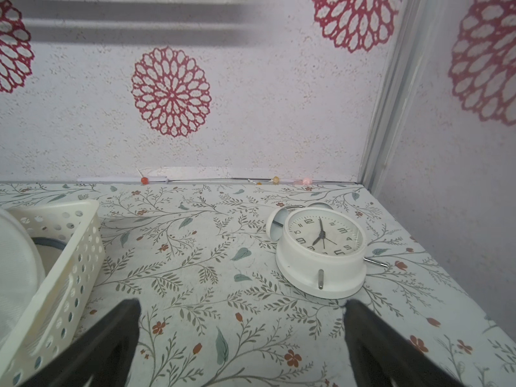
TCP centering move for the white perforated basket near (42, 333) - 17 cm left; 9 cm down.
range to the alarm clock from gripper tips - 22 cm.
the white perforated basket depth estimate - 18 cm.
